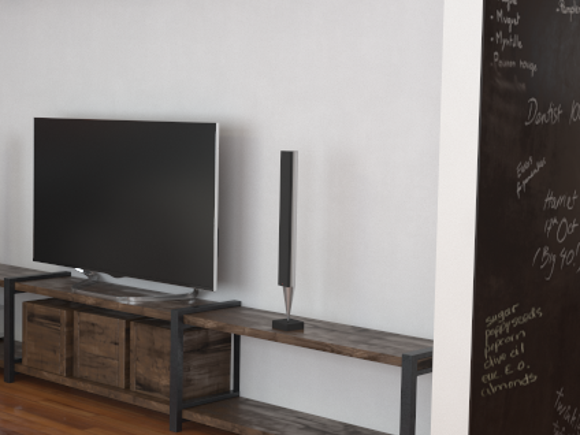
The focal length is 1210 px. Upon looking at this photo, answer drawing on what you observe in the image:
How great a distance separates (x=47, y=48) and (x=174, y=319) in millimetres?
1796

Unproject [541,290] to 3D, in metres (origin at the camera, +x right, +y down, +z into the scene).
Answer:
(0.83, 0.24, 4.13)

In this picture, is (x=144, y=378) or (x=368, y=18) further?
(x=144, y=378)

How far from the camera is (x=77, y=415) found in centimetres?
519

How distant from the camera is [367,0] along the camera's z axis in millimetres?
4691

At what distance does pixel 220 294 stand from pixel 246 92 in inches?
35.0

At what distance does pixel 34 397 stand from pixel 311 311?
1.42 metres

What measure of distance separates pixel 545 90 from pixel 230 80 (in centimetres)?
157

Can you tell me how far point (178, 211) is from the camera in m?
5.15

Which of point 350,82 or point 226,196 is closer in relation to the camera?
point 350,82

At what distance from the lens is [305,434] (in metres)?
4.68

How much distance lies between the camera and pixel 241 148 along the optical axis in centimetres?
516

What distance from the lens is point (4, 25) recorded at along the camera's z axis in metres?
6.20

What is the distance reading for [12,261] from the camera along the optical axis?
626 cm

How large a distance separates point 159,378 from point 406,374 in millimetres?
1347

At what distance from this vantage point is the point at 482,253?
12.6ft

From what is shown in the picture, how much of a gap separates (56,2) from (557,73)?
109 inches

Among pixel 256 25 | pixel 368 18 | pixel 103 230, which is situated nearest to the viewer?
pixel 368 18

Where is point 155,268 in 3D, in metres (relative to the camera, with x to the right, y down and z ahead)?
(-0.59, 0.22, 5.27)

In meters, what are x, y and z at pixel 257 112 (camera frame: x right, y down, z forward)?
(-0.14, -0.44, 5.09)

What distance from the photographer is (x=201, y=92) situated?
529 cm

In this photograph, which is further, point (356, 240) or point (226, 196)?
point (226, 196)

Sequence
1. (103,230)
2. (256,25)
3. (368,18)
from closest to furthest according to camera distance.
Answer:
1. (368,18)
2. (256,25)
3. (103,230)
